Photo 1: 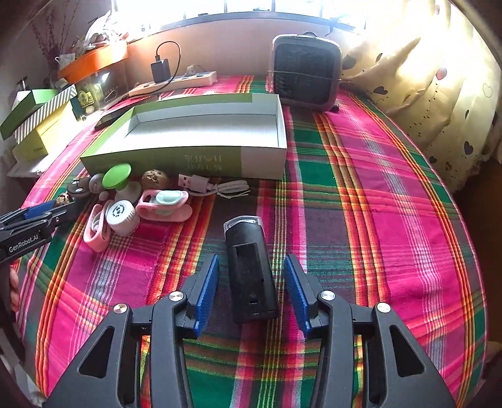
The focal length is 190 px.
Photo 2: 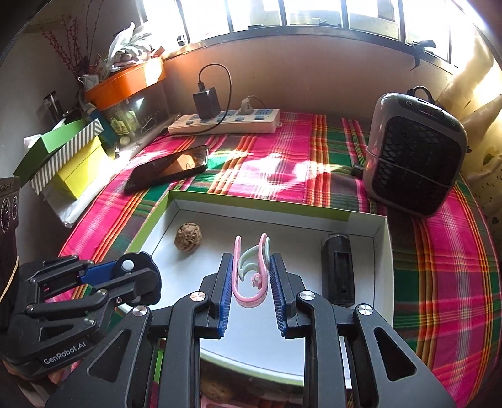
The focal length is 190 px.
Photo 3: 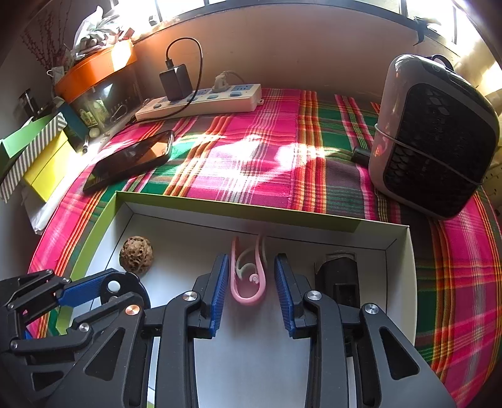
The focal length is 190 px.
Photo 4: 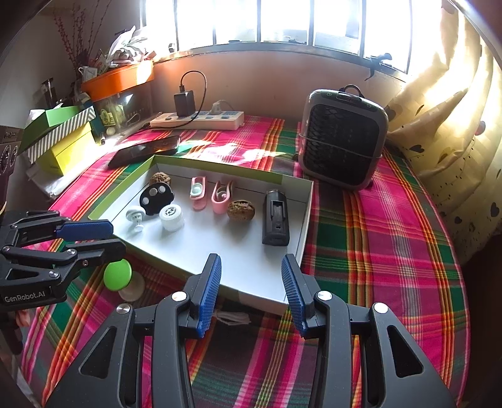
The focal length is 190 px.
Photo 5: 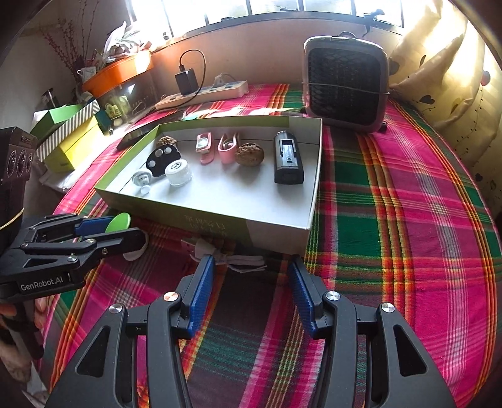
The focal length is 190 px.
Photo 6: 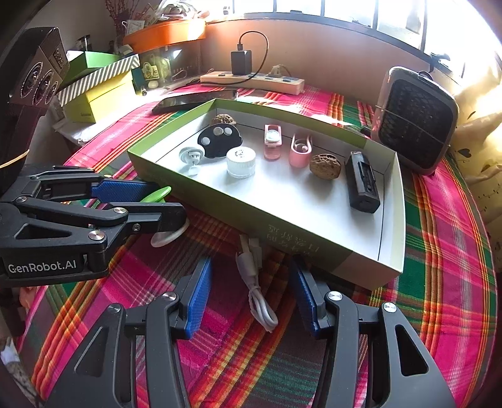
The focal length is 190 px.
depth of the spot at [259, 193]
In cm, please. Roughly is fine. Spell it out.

seventeen centimetres

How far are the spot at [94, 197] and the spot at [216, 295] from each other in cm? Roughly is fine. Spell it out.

eleven centimetres

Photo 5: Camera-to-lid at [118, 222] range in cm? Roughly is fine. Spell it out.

fourteen centimetres

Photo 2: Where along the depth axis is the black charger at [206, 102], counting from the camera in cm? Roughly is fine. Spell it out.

thirty-five centimetres

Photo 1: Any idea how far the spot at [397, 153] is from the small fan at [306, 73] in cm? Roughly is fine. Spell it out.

nineteen centimetres

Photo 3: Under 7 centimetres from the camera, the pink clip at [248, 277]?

no

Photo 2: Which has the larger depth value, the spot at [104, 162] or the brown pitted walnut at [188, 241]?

the spot at [104, 162]

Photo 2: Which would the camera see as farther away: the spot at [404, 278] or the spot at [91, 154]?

the spot at [91, 154]

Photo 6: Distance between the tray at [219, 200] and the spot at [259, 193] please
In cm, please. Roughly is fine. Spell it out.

five centimetres

